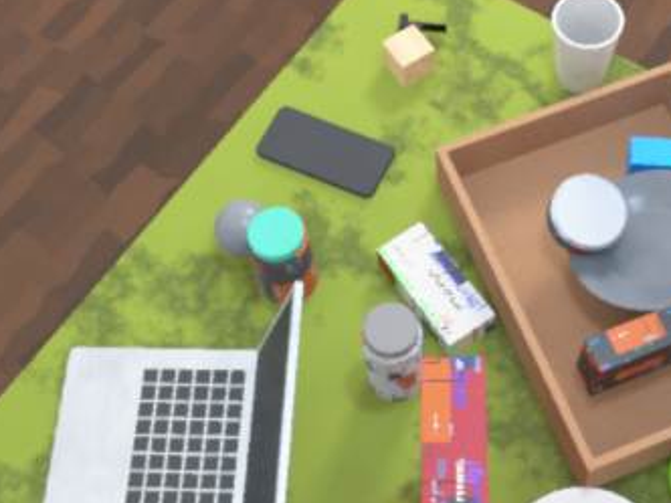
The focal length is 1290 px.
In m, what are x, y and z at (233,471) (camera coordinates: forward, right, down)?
(1.362, -0.105, 0.228)

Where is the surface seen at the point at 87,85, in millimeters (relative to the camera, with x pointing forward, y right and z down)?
(2763, -524, -353)

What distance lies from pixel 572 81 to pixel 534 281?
258 millimetres

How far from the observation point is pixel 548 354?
1394 mm

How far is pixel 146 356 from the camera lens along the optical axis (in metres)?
1.428

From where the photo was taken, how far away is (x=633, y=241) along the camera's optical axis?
1.393 m

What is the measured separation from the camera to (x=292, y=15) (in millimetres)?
2799

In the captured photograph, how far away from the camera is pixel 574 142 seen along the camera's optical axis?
1507 millimetres

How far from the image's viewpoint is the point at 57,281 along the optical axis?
8.413 ft

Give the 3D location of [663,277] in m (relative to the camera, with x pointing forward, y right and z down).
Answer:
(1.354, 0.349, 0.028)

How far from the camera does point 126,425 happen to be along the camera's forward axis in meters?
1.396

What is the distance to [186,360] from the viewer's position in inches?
55.97

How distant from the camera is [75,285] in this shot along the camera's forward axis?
100.65 inches
